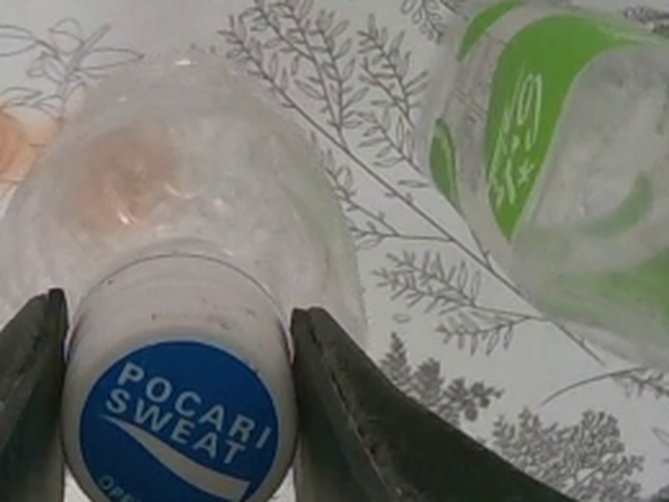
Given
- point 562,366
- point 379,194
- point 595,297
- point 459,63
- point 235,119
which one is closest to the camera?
point 595,297

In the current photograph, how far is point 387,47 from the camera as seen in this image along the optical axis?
0.926 feet

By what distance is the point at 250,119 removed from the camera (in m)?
0.278

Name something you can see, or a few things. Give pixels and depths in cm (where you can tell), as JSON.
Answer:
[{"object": "green-tinted bottle", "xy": [603, 184], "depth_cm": 18.7}, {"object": "colourless bottle", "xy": [165, 184]}, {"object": "blue Pocari Sweat cap", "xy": [176, 415], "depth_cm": 12.8}]

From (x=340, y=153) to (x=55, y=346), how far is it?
0.177 m

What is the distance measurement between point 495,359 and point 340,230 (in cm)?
6.7

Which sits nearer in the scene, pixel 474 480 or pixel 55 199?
pixel 474 480

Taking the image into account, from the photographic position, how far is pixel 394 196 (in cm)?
29.8

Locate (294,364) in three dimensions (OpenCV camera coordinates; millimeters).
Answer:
(-6, 15, 136)

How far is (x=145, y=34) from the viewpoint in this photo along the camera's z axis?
0.272m

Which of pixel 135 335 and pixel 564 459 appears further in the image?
pixel 564 459

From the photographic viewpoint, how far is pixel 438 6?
280 millimetres

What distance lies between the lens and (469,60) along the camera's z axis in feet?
0.805

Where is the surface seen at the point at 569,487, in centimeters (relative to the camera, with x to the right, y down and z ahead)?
(7.4, 7.6, 34.3)

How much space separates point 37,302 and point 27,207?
0.485ft

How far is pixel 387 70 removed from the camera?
0.934ft

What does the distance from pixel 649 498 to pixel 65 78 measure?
0.229 meters

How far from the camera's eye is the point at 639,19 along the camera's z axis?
0.948 feet
